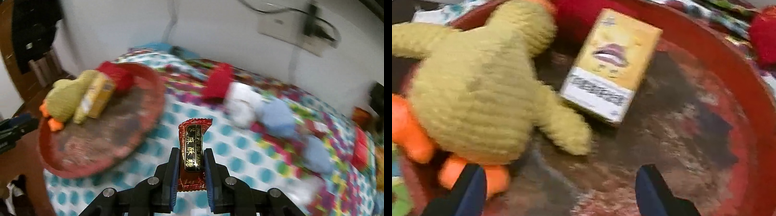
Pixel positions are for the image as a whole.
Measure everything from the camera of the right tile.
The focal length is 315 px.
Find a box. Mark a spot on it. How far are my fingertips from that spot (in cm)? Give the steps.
Where the fingertips would meet: at (559, 166), depth: about 13.1 cm
Box: at (612, 65), depth: about 24.3 cm
Forward = object depth - fingertip depth = 24.3 - 13.1 = 11.2 cm
Right of the fingertips: about 4.1 cm
Down from the fingertips: about -5.0 cm
Total distance = sqrt(forward^2 + right^2 + down^2) = sqrt(11.2^2 + 4.1^2 + (-5.0)^2) = 12.9 cm
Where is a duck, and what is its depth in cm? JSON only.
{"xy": [479, 90], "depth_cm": 17.8}
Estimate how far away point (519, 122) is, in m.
0.200
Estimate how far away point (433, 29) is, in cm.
24.4
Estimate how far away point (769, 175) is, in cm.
20.9
